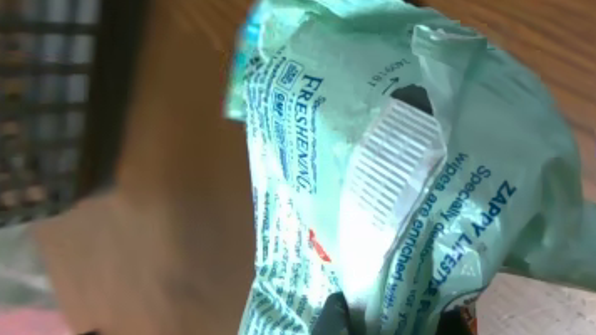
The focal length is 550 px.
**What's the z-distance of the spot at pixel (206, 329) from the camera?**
445 millimetres

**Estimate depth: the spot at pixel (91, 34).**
482 millimetres

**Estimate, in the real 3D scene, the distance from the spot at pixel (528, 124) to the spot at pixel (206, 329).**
400 millimetres

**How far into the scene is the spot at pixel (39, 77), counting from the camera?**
474 millimetres

